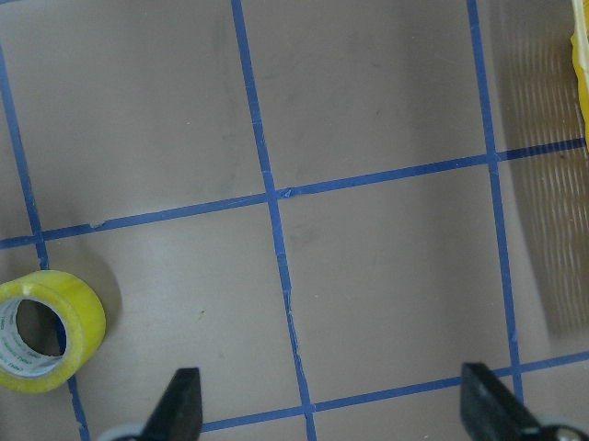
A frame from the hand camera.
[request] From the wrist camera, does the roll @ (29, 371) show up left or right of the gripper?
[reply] left
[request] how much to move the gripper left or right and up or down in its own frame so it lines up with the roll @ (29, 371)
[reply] left 27.8 centimeters, then down 12.2 centimeters
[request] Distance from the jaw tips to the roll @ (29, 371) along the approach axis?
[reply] about 25.1 centimeters
